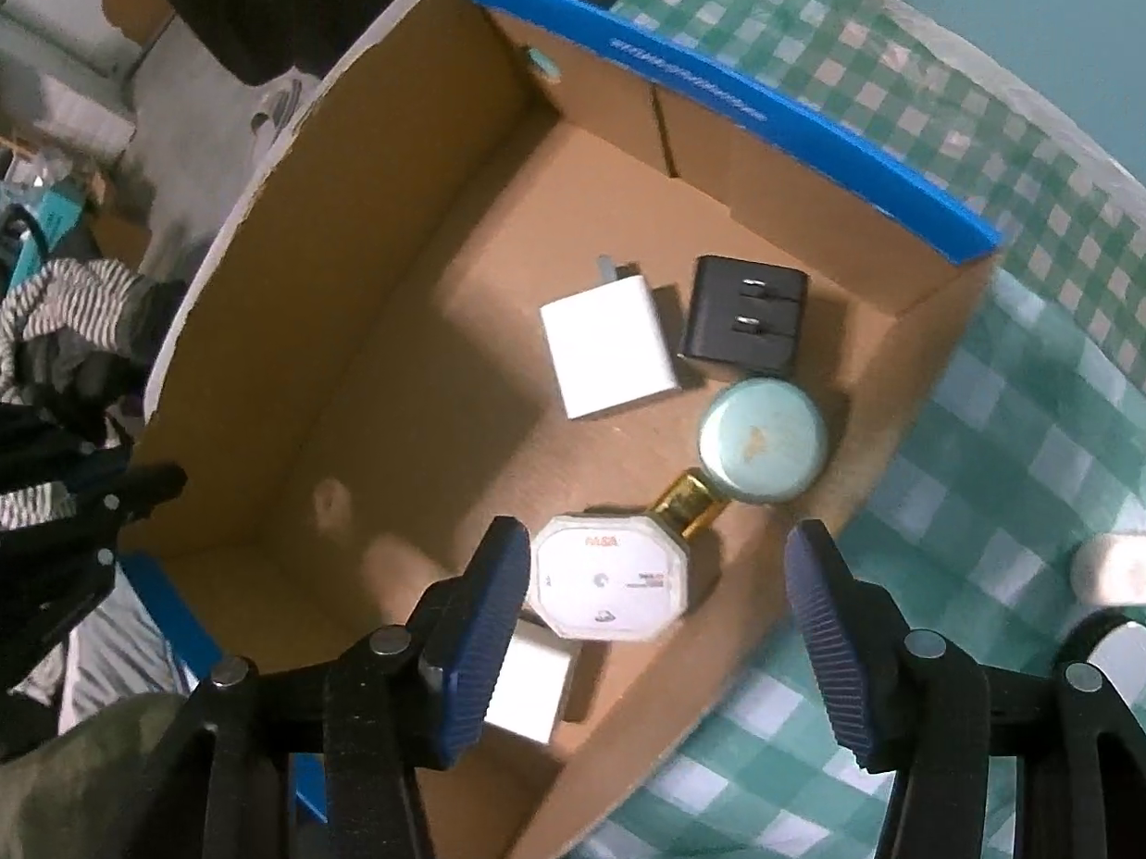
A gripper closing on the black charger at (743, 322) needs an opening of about 38 mm.
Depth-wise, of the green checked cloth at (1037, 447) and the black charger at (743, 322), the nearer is the black charger.
